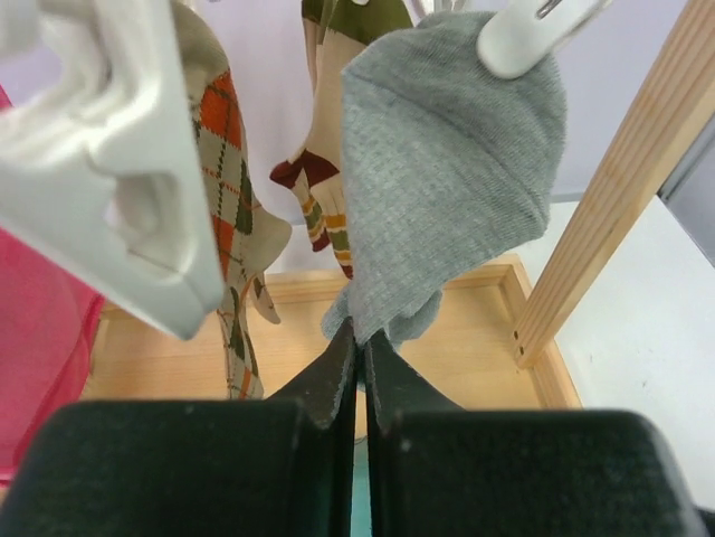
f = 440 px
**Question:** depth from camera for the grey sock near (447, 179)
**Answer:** 13.4 cm

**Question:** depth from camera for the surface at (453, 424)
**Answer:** 3.3 cm

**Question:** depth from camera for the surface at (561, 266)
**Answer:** 40.6 cm

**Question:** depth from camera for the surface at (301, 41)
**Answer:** 49.4 cm

